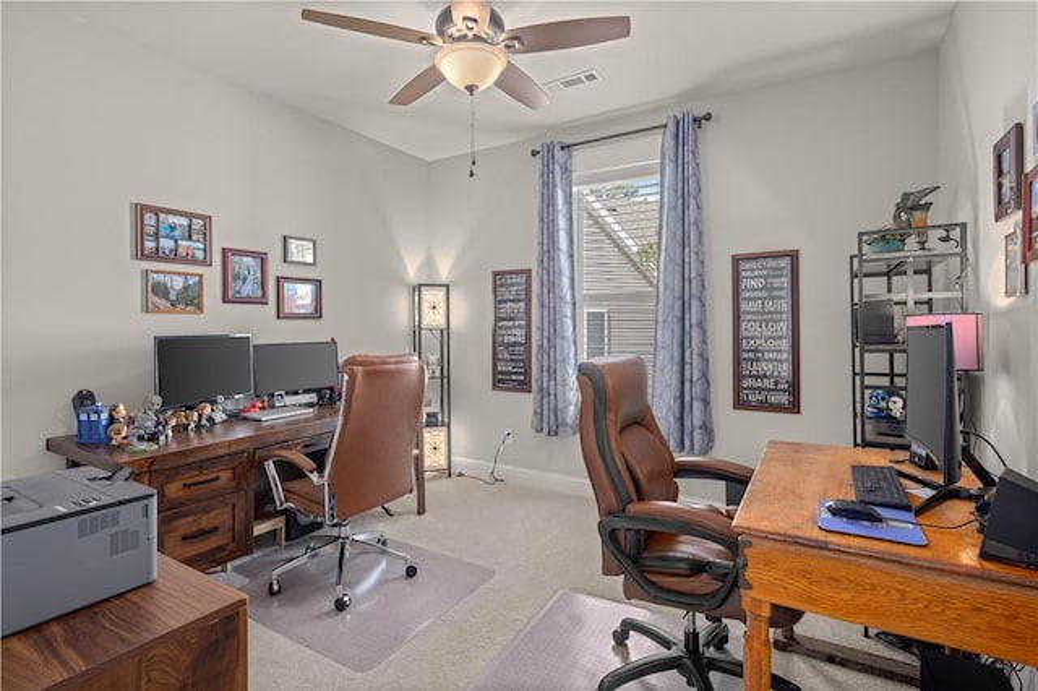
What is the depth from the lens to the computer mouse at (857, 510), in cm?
132.5
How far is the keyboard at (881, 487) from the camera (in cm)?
156.9
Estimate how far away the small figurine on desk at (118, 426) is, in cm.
244.6
